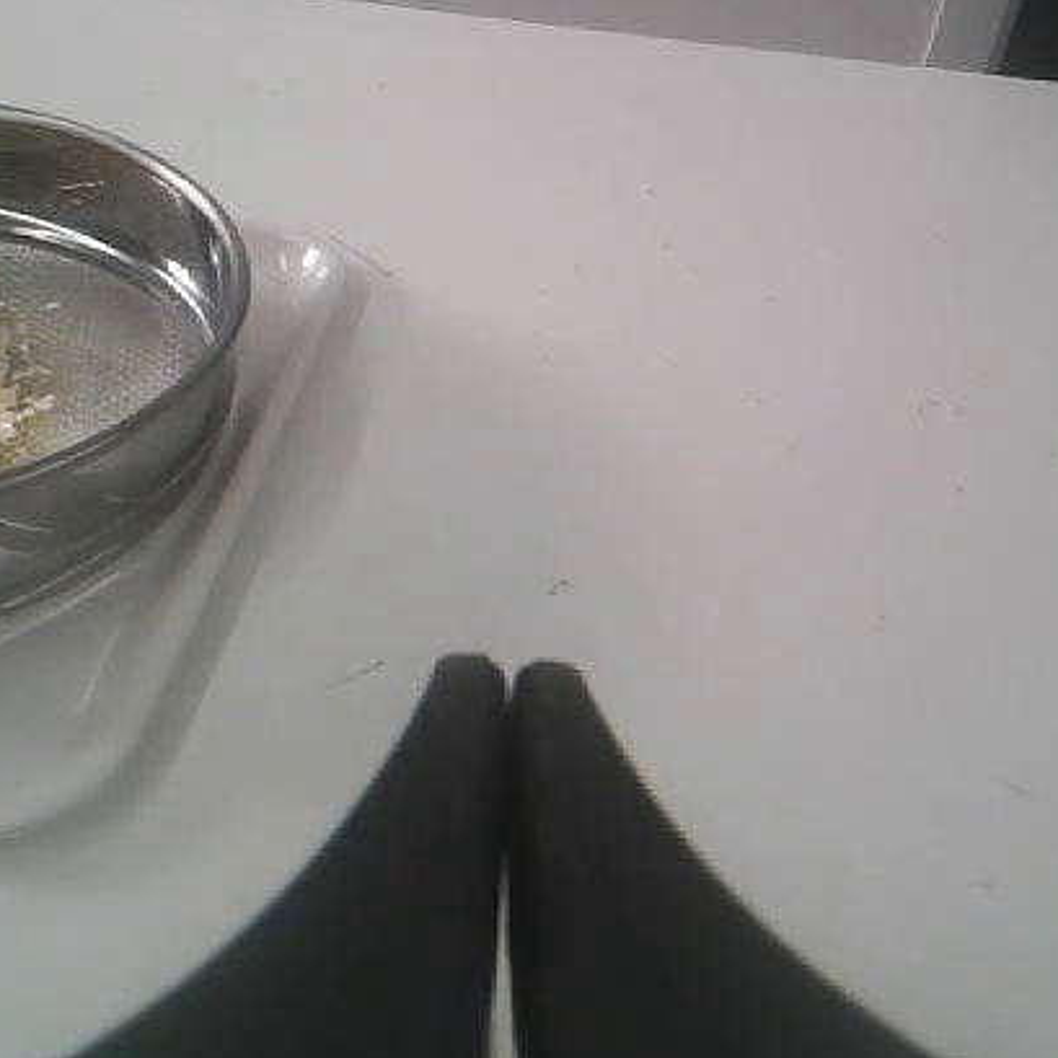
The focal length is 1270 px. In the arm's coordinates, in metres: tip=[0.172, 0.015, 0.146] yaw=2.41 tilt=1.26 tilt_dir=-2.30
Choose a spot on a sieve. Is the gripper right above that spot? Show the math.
Sieve: pixel (37, 218)
Going straight down, the gripper lands: below the image
Gap right in the image ≈ -0.153 m
Gap up in the image ≈ 0.306 m
Image right, in the arm's axes = (cos(yaw), sin(yaw)) = (cos(2.41), sin(2.41)) = (-0.744, 0.668)
Image up, in the arm's axes = (-sin(yaw), cos(yaw)) = (-0.668, -0.744)
Move = gap right × image right + gap up × image up = -0.153 × (-0.744, 0.668) + 0.306 × (-0.668, -0.744) = (-0.091, -0.330) m
Target = tip + move = (0.172, 0.015) + (-0.091, -0.330) = (0.081, -0.315) m
Length of the move = √((-0.091)² + (-0.330)²) = 0.342 m
Lined up (within 0.02 m)? 0.342 ≥ 0.02, so no
